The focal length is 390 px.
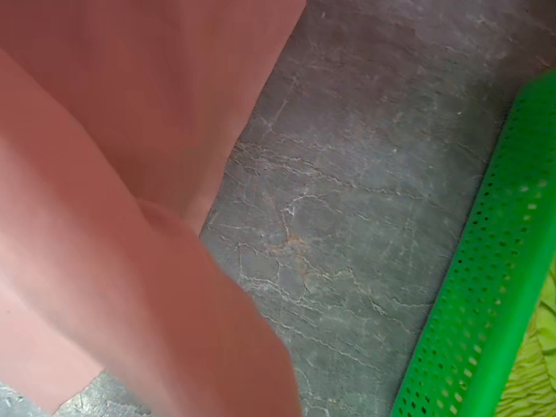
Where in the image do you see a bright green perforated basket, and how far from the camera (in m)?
(483, 269), 0.285 m

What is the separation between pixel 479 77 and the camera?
0.324 m

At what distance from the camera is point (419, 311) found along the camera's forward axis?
13.14 inches

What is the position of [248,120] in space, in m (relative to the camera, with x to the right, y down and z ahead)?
(-0.023, -0.060, 0.273)

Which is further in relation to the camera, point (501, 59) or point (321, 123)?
point (501, 59)

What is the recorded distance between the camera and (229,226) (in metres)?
0.280

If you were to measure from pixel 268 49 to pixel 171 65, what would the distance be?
2.81 inches

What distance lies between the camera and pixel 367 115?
300mm

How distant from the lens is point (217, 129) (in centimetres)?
26.7

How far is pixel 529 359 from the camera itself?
318 mm

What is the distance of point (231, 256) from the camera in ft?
0.930

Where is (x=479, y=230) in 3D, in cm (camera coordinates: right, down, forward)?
(14.2, 1.2, 30.5)

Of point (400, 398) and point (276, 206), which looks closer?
point (276, 206)

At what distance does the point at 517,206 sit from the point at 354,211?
101 mm

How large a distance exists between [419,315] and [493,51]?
0.206 meters

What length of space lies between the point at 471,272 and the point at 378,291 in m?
0.065

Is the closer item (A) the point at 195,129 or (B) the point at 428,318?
(A) the point at 195,129

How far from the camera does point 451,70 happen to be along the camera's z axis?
0.316 metres
